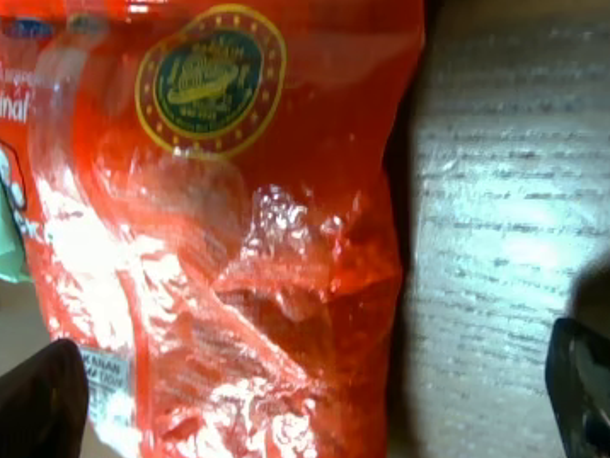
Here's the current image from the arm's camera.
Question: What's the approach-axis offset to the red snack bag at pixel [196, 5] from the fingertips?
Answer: 3.2 centimeters

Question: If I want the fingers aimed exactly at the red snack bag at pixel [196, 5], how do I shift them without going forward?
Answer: 1.9 centimeters to the left, 5.7 centimeters up

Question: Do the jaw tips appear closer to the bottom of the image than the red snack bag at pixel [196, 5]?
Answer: yes

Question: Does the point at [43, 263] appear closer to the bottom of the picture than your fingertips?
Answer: no

